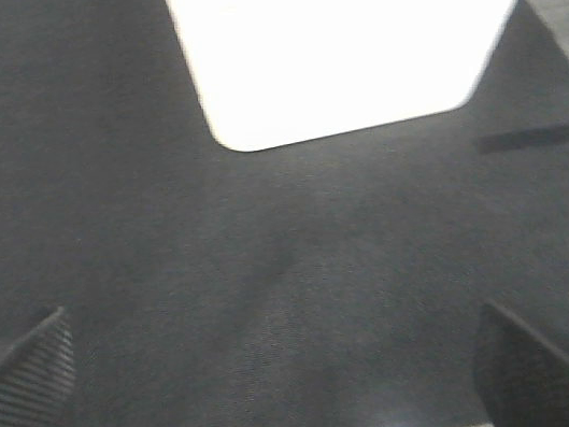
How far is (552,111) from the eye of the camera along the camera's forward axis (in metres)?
0.450

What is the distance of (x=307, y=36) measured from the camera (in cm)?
33.3

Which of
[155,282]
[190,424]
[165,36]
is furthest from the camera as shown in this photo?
[165,36]

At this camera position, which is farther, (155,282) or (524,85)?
(524,85)

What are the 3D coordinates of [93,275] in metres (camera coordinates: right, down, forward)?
(-0.133, 0.043, 0.374)

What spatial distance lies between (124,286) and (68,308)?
3.8 centimetres

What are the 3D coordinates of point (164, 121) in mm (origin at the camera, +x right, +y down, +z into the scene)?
(-102, -79, 453)

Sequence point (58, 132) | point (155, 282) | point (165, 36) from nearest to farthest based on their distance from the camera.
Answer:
point (155, 282), point (58, 132), point (165, 36)

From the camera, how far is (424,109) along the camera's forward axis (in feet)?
1.418

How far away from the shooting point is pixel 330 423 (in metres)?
0.320

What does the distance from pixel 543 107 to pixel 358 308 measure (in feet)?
0.796

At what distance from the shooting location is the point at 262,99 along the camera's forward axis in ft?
1.246

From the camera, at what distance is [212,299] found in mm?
364

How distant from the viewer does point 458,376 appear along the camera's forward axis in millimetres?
335

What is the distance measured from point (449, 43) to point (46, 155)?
31.9cm

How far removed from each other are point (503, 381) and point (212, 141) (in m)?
0.363

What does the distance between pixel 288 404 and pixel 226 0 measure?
0.237 m

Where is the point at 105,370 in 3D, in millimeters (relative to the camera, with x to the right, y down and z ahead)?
(-112, 98, 338)

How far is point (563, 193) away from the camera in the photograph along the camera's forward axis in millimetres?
407

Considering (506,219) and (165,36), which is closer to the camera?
(506,219)

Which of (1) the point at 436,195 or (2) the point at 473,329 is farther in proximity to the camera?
(1) the point at 436,195

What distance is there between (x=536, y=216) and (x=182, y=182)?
263 mm

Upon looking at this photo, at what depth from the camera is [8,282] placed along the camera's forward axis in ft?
1.220
